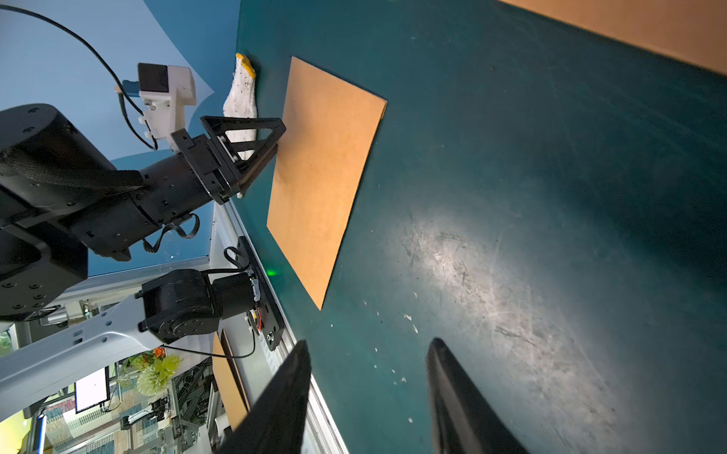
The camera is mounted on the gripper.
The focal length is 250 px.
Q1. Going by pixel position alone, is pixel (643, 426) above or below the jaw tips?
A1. In the camera image, pixel (643, 426) is below the jaw tips.

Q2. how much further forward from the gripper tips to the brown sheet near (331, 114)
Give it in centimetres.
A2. Along the gripper's pointing direction, the brown sheet near (331, 114) lies ahead of the fingertips by 21.8 centimetres.

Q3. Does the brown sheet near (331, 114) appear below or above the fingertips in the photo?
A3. In the photo, the brown sheet near (331, 114) is above the fingertips.

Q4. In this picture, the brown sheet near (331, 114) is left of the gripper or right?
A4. Relative to my fingers, the brown sheet near (331, 114) is on my left.

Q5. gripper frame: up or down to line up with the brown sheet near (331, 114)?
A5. To aim directly at the brown sheet near (331, 114), the end effector must shift, in its own frame, up.

